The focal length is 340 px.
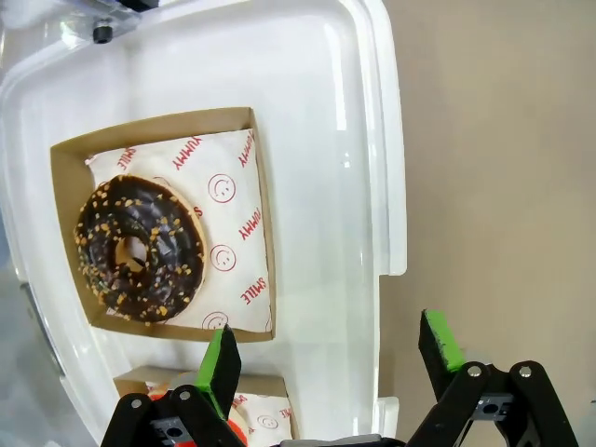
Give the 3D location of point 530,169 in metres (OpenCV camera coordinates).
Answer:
(0.154, -0.039, 0.184)

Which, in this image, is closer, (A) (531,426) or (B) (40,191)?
(A) (531,426)

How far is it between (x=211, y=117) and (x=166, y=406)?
14.5 cm

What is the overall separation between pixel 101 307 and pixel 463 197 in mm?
256

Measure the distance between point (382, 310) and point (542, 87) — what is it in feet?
0.624

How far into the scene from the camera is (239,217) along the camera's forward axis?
0.205m

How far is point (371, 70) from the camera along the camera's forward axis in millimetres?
160

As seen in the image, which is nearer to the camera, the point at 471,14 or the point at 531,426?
the point at 531,426

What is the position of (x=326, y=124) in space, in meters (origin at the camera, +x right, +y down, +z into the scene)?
(0.017, -0.059, 0.185)

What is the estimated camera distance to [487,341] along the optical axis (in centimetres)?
21.9

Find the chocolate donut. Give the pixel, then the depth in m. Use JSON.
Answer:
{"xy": [141, 246], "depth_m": 0.201}

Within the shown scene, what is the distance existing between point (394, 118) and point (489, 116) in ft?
0.239

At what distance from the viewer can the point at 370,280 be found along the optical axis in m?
0.195

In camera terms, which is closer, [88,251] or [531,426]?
[531,426]

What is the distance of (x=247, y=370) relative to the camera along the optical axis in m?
0.235

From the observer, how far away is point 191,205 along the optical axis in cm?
20.8

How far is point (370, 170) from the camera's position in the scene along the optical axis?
0.175 metres

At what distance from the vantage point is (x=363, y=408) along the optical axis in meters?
0.231
